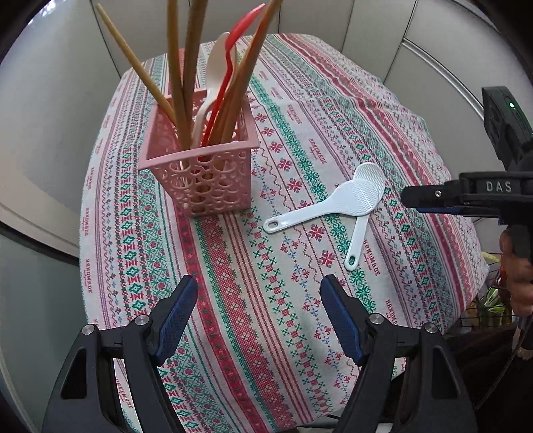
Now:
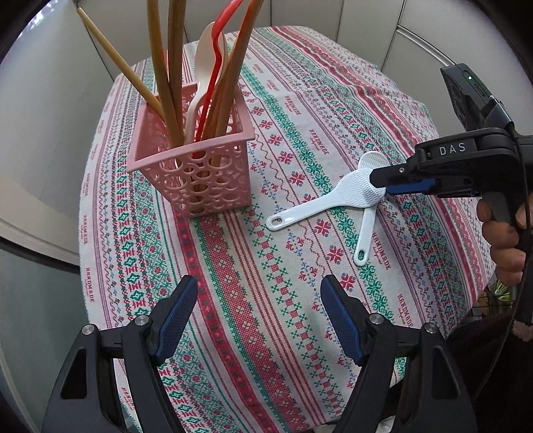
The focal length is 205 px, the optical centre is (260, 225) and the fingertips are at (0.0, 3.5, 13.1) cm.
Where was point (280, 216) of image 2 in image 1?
[277, 219]
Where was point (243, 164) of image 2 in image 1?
[245, 169]
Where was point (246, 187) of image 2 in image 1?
[246, 190]
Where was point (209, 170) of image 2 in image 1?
[213, 173]
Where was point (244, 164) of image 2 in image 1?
[247, 169]
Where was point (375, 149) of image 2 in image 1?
[372, 160]
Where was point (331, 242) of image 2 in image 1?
[324, 247]
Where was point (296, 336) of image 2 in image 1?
[287, 334]
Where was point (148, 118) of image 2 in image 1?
[158, 119]
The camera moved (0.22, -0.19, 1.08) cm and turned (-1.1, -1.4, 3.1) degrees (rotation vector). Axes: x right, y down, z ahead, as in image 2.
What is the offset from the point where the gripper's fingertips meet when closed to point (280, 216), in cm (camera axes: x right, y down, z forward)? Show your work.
Same point in image 1: (277, 219)
Lens distortion: small
Corrected for the turn = (277, 219) rotated by (1.1, 1.4, -3.1) degrees = (282, 214)
Disparity in x = 282 - 280 = 2 px, too small to triangulate
Depth ~ 19.3 cm
Right of the camera = (x - centre x) * depth / focal length = (280 - 260) * 19.3 / 205 = 1.9 cm
Down from the camera = (y - centre y) * depth / focal length = (216 - 225) * 19.3 / 205 = -0.8 cm
From the fingertips = (right, down, depth) - fingertips = (1.9, -0.8, 19.3) - (0.0, 3.5, 13.1) = (1.9, -4.3, 6.2) cm
If I closed now, would that point be between the fingertips? no
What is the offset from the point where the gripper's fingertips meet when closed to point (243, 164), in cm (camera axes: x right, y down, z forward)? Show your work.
Same point in image 1: (245, 169)
Lens distortion: small
Corrected for the turn = (245, 169) rotated by (1.1, 1.4, -3.1) degrees = (247, 166)
Disparity in x = 247 - 243 = 4 px, too small to triangulate
Depth ~ 13.3 cm
Right of the camera ~ -1.2 cm
Down from the camera ~ -4.1 cm
From the fingertips = (right, down, depth) - fingertips = (-1.2, -4.1, 13.3) - (0.0, 3.5, 13.1) = (-1.2, -7.6, 0.2) cm
If I closed now, would that point be between the fingertips? no
